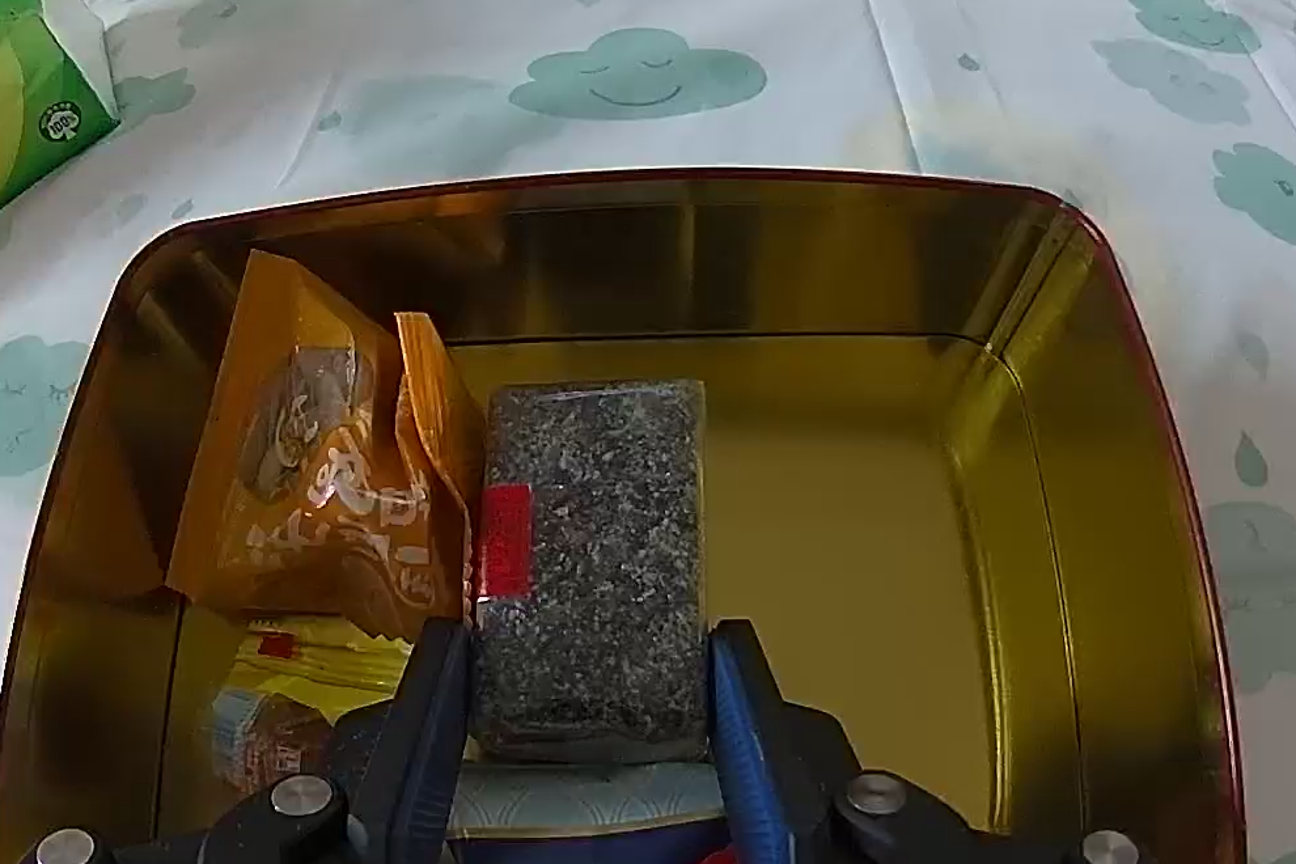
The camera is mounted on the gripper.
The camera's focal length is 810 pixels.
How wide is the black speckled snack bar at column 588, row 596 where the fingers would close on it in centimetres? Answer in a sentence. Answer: To grasp the black speckled snack bar at column 588, row 596, the gripper must open about 3.3 centimetres.
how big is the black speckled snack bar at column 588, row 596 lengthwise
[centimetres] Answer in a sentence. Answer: The longest visible dimension of the black speckled snack bar at column 588, row 596 is 5.9 centimetres.
